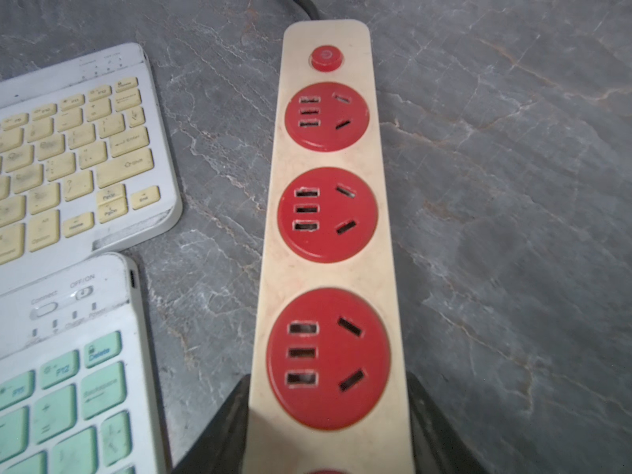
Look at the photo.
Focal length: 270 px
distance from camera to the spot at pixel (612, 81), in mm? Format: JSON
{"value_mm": 151}

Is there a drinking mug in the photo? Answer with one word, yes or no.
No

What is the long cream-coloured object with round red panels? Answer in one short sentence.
It is a power strip with several sockets.

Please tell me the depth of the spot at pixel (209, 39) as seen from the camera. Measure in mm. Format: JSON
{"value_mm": 195}

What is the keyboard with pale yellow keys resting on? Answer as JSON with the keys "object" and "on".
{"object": "keyboard with pale yellow keys", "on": "grey marbled surface"}

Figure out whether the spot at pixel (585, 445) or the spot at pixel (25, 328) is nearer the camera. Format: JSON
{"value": "spot at pixel (585, 445)"}

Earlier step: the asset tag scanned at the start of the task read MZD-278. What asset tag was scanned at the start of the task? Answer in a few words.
Asset tag MZD-278

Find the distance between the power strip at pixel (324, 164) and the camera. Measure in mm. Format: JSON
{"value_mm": 107}

